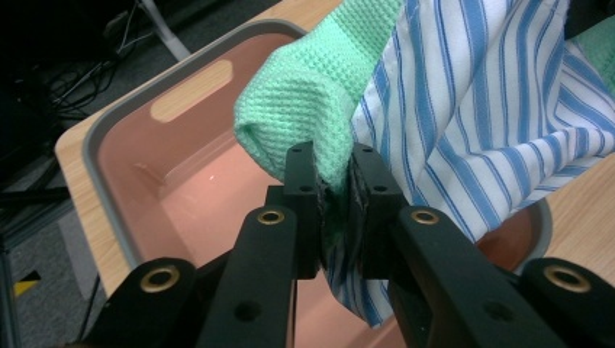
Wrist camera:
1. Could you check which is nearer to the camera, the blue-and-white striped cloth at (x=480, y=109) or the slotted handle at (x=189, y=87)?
The blue-and-white striped cloth is closest.
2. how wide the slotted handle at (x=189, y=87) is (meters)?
That'd be about 0.022 meters.
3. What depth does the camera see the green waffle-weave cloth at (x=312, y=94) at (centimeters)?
That's 9.4 centimeters.
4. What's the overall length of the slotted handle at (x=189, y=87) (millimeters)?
Around 85 millimeters, longest side.
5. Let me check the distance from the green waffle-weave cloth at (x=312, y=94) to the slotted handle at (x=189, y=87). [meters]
Somewhere around 0.219 meters.
